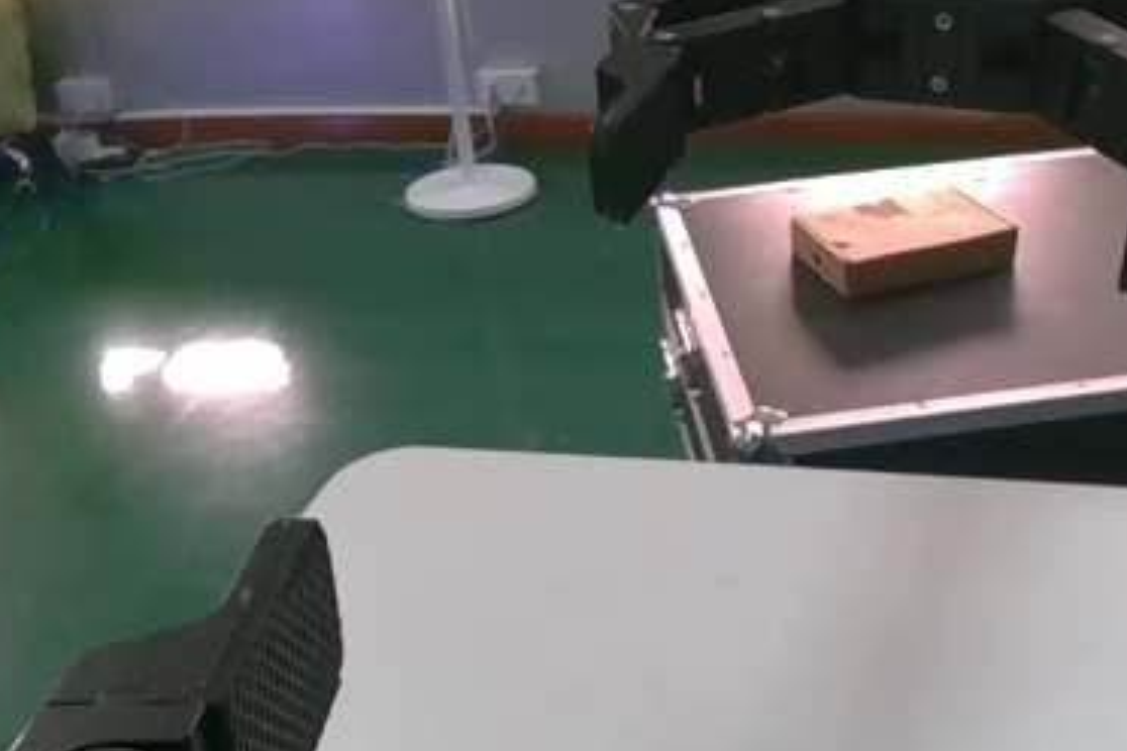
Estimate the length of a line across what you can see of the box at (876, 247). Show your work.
True size ≈ 25.7 cm
Endpoints: (799, 260), (1014, 225)
Apparent size = sqrt((1014 - 799)^2 + (260 - 225)^2) = 218 px
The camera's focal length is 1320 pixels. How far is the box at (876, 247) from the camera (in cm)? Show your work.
Distance from the camera = focal length * true size / apparent size = 1320 * 25.7 / 218 = 155.6 cm
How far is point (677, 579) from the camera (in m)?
0.730
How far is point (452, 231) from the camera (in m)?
3.327
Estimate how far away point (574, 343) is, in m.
2.843
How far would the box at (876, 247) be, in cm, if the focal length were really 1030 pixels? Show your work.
Distance from the camera = focal length * true size / apparent size = 1030 * 25.7 / 218 = 121.4 cm
